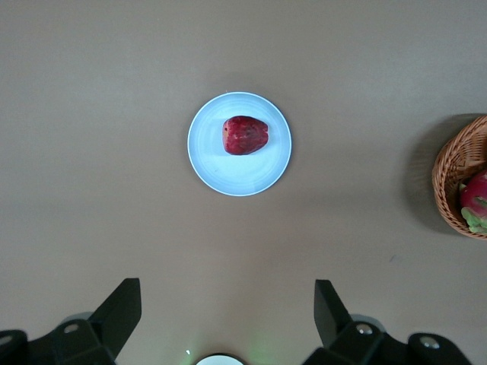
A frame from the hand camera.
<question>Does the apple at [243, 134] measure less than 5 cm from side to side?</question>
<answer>No.</answer>
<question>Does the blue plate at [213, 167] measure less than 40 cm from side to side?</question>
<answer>Yes.</answer>
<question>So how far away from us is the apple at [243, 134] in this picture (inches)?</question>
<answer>20.0</answer>
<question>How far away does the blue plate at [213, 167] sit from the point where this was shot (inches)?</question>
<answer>23.3</answer>
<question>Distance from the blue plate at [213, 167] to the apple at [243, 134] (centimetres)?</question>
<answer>11.7</answer>
